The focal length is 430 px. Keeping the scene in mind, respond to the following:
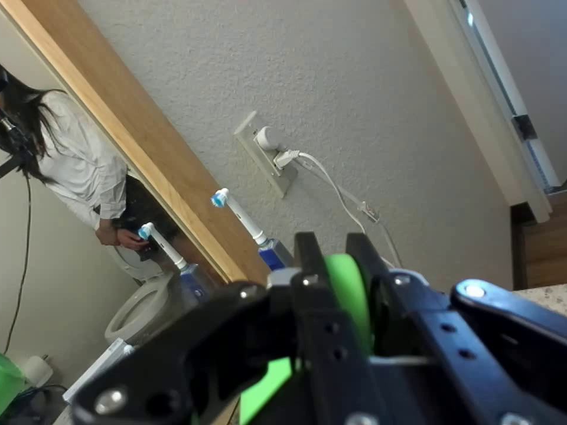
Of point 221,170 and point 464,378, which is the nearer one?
point 464,378

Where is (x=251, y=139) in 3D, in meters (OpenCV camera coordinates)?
(-0.043, -0.099, 0.579)

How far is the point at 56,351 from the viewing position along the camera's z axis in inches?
79.71

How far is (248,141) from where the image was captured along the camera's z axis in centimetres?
57.3

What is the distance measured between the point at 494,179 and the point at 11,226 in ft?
6.887

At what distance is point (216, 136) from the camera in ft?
1.751

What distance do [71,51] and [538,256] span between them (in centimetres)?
184.1

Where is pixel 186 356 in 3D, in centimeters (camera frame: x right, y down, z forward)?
(-2.1, 3.1, 9.3)

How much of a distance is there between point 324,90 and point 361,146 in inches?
5.39

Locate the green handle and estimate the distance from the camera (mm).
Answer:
(348,286), 141 mm

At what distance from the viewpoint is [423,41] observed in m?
1.524

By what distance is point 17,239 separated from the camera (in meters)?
1.891

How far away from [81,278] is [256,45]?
1.900 metres

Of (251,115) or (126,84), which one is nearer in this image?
(126,84)

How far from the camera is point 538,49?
1.889 m

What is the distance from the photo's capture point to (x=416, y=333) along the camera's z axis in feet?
0.341

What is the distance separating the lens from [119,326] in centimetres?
213.9

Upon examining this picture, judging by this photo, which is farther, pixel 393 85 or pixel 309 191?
pixel 393 85
